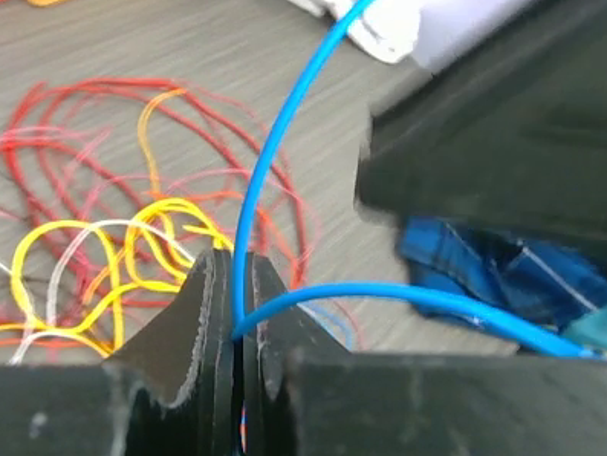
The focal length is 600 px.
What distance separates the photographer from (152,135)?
19.07 inches

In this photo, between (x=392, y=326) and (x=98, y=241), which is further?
(x=392, y=326)

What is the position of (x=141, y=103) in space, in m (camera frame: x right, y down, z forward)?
(-0.138, -0.106, 0.496)

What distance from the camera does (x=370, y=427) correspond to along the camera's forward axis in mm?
33

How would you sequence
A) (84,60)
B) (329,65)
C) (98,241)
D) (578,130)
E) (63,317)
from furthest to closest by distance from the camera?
1. (329,65)
2. (84,60)
3. (98,241)
4. (63,317)
5. (578,130)

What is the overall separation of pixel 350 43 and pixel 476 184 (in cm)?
56.8

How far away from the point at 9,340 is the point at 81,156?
0.151m

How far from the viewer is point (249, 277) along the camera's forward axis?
0.398ft

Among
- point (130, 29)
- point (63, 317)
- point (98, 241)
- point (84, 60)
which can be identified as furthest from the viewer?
point (130, 29)

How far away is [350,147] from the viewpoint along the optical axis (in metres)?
0.574

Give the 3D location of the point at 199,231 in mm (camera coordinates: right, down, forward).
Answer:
(-79, 3, 452)

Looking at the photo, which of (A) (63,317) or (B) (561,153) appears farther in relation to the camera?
(A) (63,317)

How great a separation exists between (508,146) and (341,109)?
488 mm

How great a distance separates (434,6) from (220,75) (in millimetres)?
297

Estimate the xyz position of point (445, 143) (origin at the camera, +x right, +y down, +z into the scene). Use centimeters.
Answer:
(2.8, -1.7, 12.0)

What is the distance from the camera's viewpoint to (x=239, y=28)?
0.593 metres

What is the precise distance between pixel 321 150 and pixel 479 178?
439mm

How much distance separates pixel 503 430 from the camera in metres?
0.034

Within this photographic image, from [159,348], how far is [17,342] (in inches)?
12.72

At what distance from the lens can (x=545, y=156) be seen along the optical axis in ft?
0.383

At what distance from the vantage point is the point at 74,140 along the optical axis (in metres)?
0.451

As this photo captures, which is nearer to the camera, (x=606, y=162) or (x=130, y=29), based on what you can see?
(x=606, y=162)

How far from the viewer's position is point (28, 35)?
479mm
